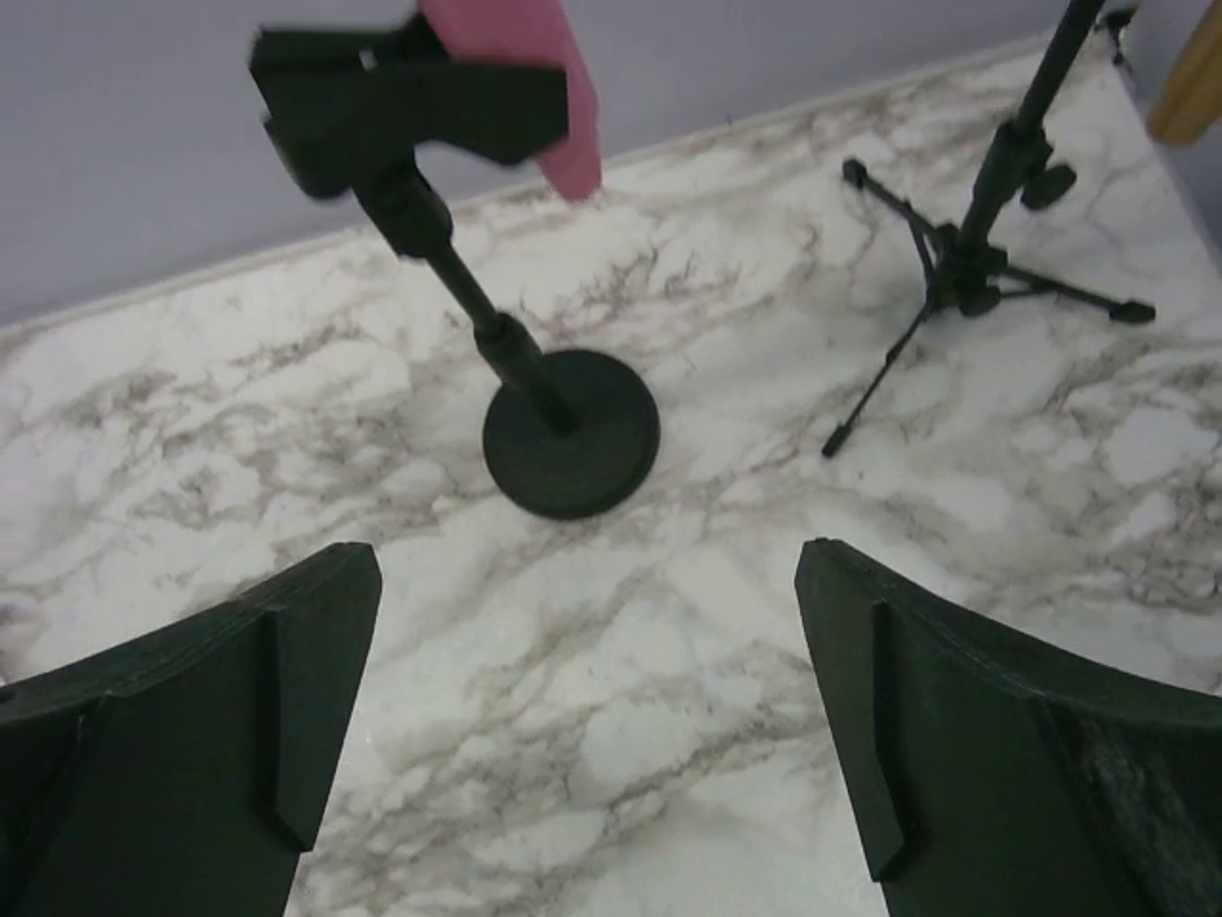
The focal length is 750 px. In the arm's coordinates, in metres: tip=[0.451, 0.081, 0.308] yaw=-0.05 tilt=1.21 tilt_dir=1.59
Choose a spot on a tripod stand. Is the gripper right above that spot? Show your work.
Tripod stand: at (961, 266)
Going straight down, the gripper lands at: (699, 664)
Error right in the picture ≈ 0.151 m
Error up in the picture ≈ 0.191 m
Picture right, in the arm's axes = (cos(yaw), sin(yaw)) = (cos(-0.05), sin(-0.05)) = (0.999, -0.050)
Picture up, in the arm's axes = (-sin(yaw), cos(yaw)) = (0.050, 0.999)
Move = error right × picture right + error up × picture up = 0.151 × (0.999, -0.050) + 0.191 × (0.050, 0.999) = (0.160, 0.183) m
Target = tip + move = (0.451, 0.081) + (0.160, 0.183) = (0.611, 0.264) m
Distance to move = √(0.160² + 0.183²) = 0.243 m
Lined up (within 0.02 m)? 0.243 ≥ 0.02, so no
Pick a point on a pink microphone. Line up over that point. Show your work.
Pink microphone: at (478, 29)
Going straight down, the gripper lands at: (699, 664)
Error right in the picture ≈ -0.026 m
Error up in the picture ≈ 0.133 m
Picture right, in the arm's axes = (cos(yaw), sin(yaw)) = (cos(-0.05), sin(-0.05)) = (0.999, -0.050)
Picture up, in the arm's axes = (-sin(yaw), cos(yaw)) = (0.050, 0.999)
Move = error right × picture right + error up × picture up = -0.026 × (0.999, -0.050) + 0.133 × (0.050, 0.999) = (-0.019, 0.134) m
Target = tip + move = (0.451, 0.081) + (-0.019, 0.134) = (0.432, 0.215) m
Distance to move = √((-0.019)² + 0.134²) = 0.135 m
Already lined up (within 0.02 m)? 0.135 ≥ 0.02, so no
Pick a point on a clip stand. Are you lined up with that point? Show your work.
Clip stand: at (358, 100)
Going straight down, the gripper lands at: (699, 664)
Error right in the picture ≈ -0.061 m
Error up in the picture ≈ 0.123 m
Picture right, in the arm's axes = (cos(yaw), sin(yaw)) = (cos(-0.05), sin(-0.05)) = (0.999, -0.050)
Picture up, in the arm's axes = (-sin(yaw), cos(yaw)) = (0.050, 0.999)
Move = error right × picture right + error up × picture up = -0.061 × (0.999, -0.050) + 0.123 × (0.050, 0.999) = (-0.055, 0.126) m
Target = tip + move = (0.451, 0.081) + (-0.055, 0.126) = (0.396, 0.207) m
Distance to move = √((-0.055)² + 0.126²) = 0.137 m
Lined up (within 0.02 m)? 0.137 ≥ 0.02, so no
